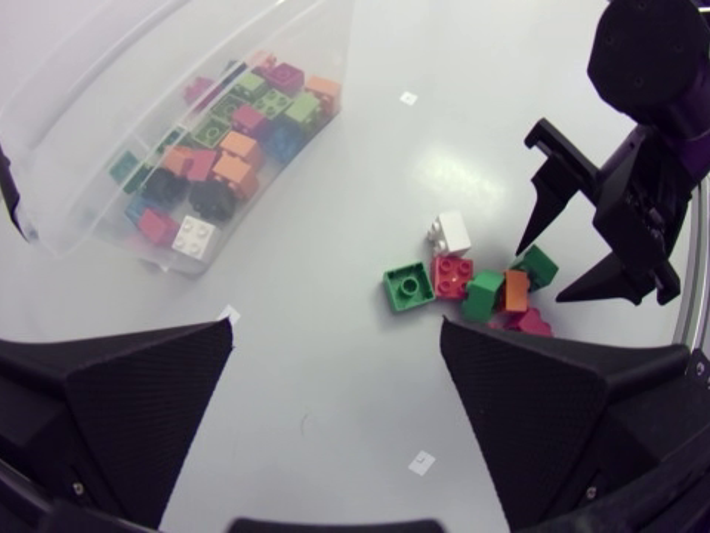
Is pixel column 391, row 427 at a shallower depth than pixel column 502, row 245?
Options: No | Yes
Yes
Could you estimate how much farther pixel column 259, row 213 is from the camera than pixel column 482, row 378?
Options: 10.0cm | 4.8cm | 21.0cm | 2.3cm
21.0cm
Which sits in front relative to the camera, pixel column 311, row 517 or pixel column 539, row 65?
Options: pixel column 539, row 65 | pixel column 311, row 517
pixel column 311, row 517
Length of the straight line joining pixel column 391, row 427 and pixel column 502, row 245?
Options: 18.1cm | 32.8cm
18.1cm
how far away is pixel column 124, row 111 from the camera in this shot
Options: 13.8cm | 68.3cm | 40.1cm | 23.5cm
23.5cm
